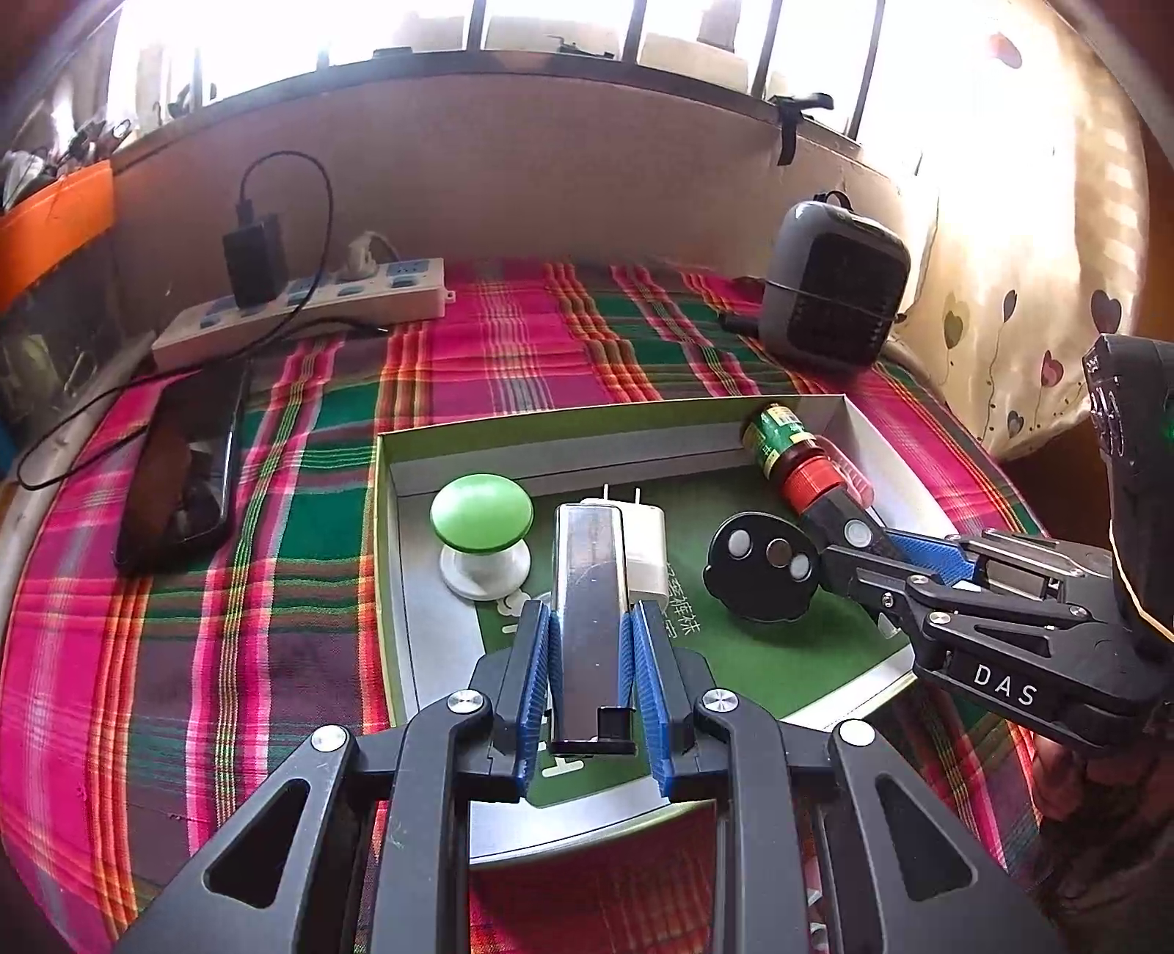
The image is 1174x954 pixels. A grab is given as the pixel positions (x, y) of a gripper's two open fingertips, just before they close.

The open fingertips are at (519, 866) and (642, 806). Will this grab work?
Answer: No

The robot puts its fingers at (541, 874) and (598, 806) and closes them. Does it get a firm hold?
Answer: No

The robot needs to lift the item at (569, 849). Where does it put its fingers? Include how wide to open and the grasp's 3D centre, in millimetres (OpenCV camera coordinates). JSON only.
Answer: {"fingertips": [[557, 799], [584, 881]], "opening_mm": 26, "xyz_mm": [-4, 94, 98]}

